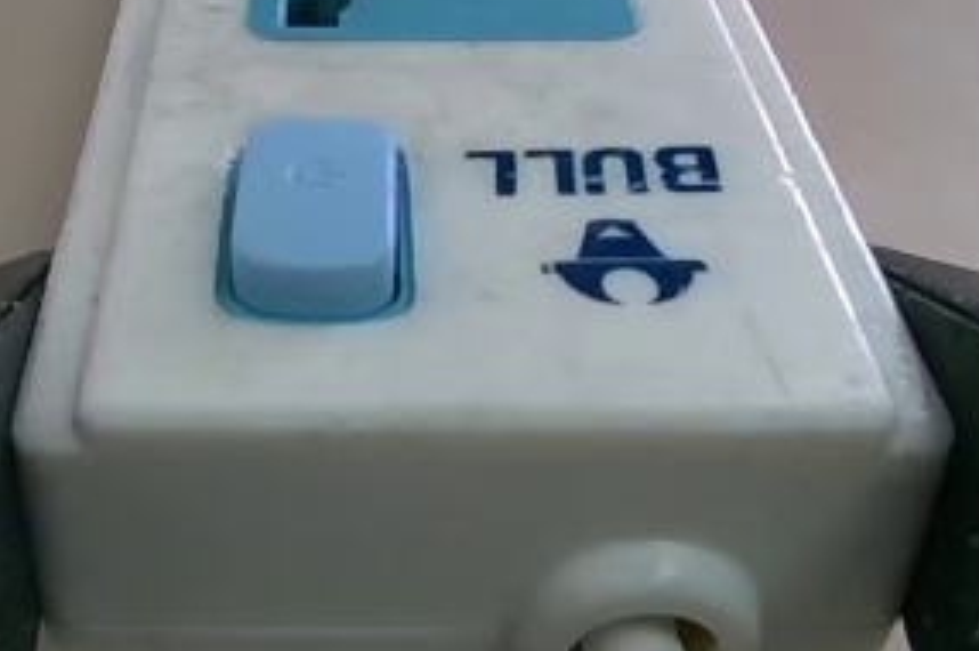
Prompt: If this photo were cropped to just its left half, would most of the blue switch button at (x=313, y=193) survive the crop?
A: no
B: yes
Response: B

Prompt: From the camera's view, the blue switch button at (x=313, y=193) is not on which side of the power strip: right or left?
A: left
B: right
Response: B

